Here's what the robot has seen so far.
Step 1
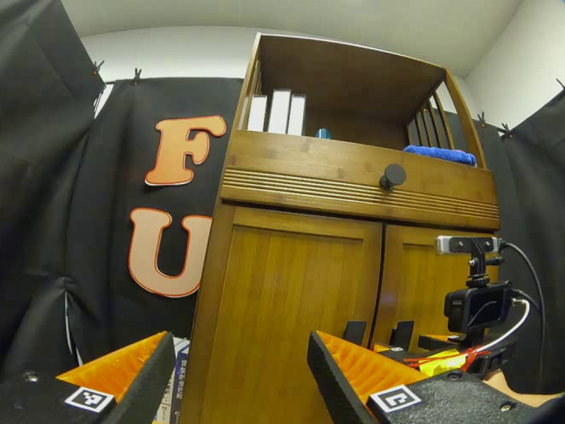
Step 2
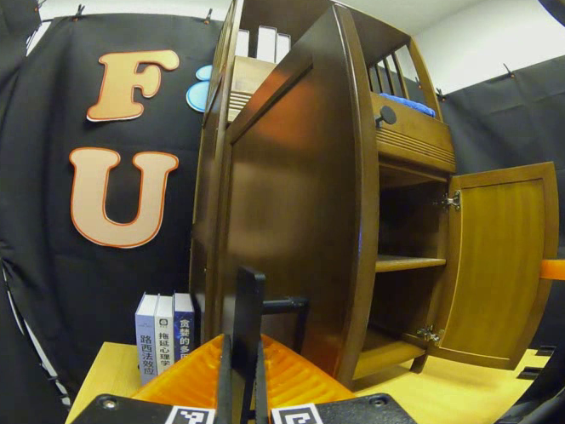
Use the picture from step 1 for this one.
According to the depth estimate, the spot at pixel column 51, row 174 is 658mm from the camera.
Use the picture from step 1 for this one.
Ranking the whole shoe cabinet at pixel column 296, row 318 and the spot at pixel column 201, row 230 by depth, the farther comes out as the spot at pixel column 201, row 230.
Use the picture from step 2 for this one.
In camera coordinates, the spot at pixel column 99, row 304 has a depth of 659mm.
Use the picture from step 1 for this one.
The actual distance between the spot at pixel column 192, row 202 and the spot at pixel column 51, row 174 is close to 519mm.
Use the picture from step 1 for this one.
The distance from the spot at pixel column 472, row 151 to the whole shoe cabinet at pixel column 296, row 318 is 580mm.
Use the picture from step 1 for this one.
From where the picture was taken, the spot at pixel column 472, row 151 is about 532mm away.
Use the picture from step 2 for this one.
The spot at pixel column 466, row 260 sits 526mm from the camera.
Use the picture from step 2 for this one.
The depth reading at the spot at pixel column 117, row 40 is 641mm.
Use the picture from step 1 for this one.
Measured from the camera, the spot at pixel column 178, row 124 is 925mm away.
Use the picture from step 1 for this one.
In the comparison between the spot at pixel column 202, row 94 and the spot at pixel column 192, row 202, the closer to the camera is the spot at pixel column 192, row 202.
